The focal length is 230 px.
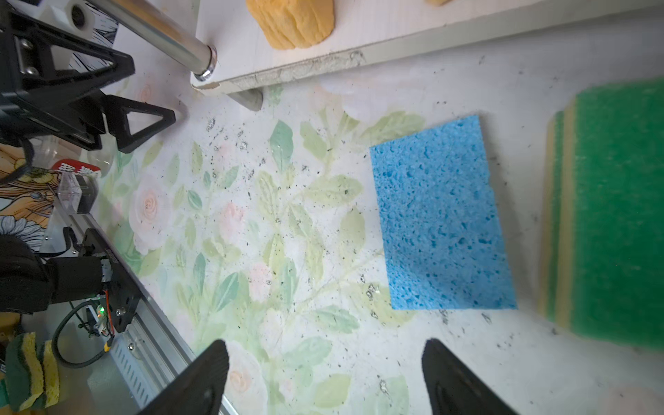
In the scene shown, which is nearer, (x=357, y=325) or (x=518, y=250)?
(x=518, y=250)

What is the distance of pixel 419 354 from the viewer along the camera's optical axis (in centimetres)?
17.7

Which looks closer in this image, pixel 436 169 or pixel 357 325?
pixel 436 169

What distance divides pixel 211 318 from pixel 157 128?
0.238 meters

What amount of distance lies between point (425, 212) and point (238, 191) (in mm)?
206

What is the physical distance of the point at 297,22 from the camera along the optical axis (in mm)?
142

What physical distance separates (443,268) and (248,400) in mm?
233

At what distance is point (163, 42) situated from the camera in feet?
0.581

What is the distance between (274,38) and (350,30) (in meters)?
0.053

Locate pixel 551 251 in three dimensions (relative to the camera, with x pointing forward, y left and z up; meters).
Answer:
(0.136, -0.132, -0.017)

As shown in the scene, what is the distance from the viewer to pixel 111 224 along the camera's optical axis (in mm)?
402

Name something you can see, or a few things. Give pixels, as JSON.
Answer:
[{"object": "green-topped sponge", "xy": [618, 215]}]

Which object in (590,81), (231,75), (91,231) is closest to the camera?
(590,81)

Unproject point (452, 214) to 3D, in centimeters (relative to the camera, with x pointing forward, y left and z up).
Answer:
(16.0, -8.7, 0.3)

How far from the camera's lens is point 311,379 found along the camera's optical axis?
8.39 inches

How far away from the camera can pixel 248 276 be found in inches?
10.08

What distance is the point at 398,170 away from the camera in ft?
0.583

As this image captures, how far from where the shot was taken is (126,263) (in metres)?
0.372
